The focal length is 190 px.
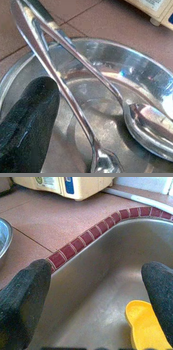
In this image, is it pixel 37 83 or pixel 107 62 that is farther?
pixel 107 62

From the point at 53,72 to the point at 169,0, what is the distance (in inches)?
7.94

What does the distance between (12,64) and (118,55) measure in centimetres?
9.3

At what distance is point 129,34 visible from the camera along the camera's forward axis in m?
0.253

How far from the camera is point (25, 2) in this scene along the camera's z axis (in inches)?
5.23

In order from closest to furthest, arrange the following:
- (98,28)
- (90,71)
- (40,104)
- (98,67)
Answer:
(40,104) → (90,71) → (98,67) → (98,28)

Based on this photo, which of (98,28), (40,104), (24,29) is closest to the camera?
(40,104)

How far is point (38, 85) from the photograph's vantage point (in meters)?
0.090

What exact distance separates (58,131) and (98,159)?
0.112 ft

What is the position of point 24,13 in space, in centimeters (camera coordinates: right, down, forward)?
(-4.2, -5.0, 13.1)

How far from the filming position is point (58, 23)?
212 millimetres

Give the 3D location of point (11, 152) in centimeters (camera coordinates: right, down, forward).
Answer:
(-2.2, 2.0, 5.9)

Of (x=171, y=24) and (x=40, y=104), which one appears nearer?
(x=40, y=104)

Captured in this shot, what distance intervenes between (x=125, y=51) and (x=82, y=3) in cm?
12.1

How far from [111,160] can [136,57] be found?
0.324 feet

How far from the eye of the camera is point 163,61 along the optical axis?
0.244 meters

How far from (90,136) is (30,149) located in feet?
0.239

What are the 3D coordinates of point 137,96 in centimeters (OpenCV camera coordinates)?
(4.9, 0.9, 17.6)

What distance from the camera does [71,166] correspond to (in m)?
0.125

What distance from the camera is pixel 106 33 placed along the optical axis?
9.22 inches

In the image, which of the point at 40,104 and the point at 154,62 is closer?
the point at 40,104

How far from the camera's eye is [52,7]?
227 mm

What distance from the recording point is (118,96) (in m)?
0.169
